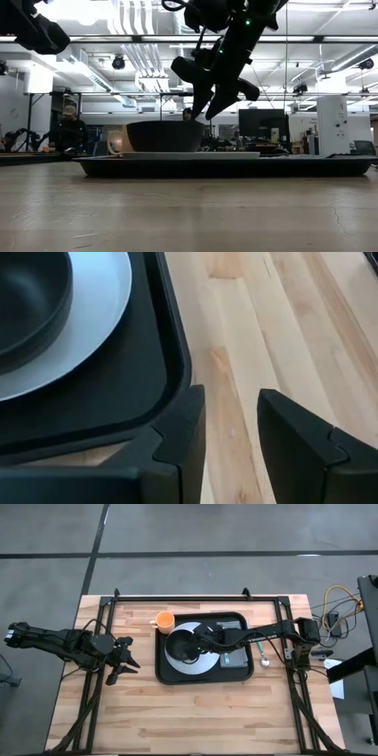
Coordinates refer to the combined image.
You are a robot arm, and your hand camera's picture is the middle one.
Is the tray @ (131, 360) sitting left or right of the fingertips? left
Approach-axis distance from fingertips to the tray @ (131, 360), please. (Unit: metres) Just the number. 0.19
